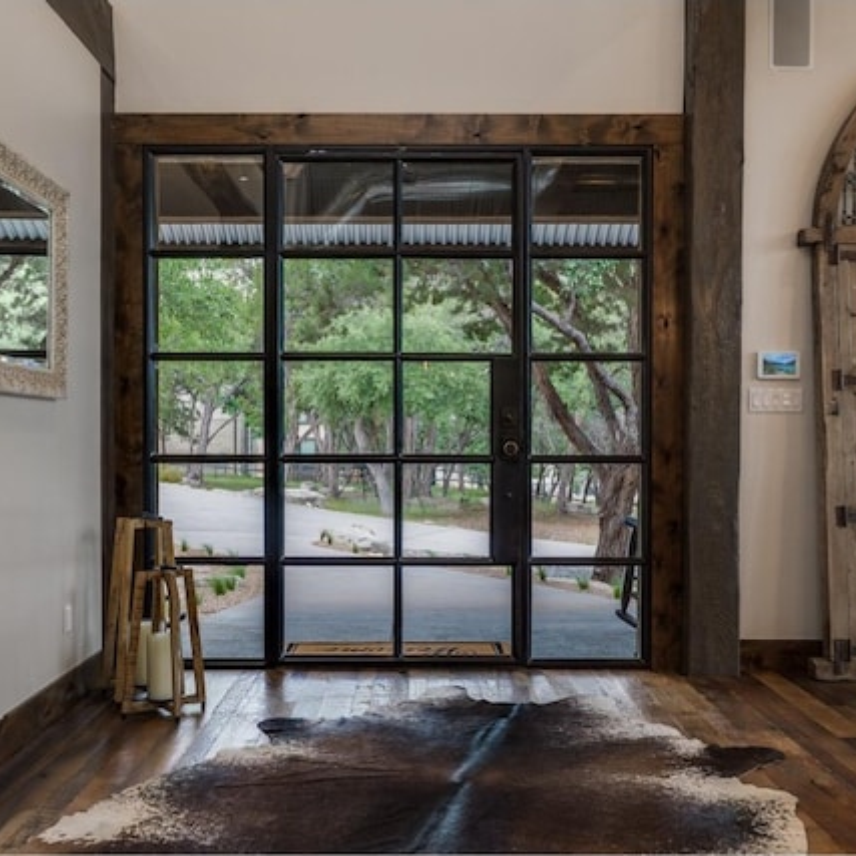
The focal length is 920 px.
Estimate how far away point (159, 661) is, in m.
3.439
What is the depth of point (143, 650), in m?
3.490
